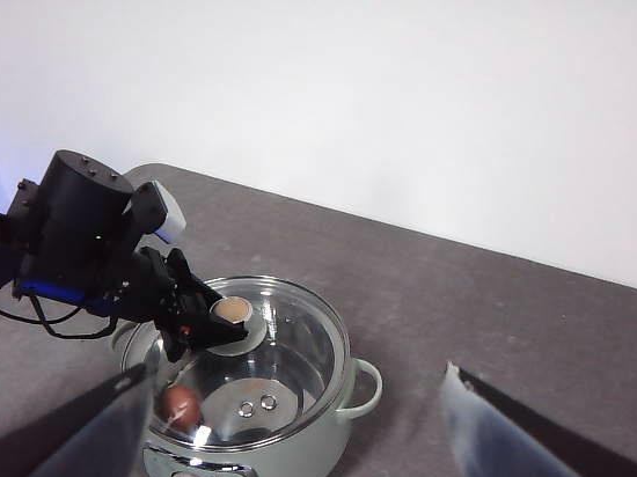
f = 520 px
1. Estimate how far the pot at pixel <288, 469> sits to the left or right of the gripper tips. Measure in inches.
Just about 0.3 inches to the left.
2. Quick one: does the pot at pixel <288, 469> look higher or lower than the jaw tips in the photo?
The pot at pixel <288, 469> is lower in the photo.
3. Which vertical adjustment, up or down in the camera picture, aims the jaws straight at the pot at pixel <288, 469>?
Down.
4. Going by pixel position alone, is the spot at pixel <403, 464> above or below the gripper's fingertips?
In the photo, the spot at pixel <403, 464> is below the gripper's fingertips.
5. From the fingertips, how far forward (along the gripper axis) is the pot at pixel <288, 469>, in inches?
11.1 inches more.
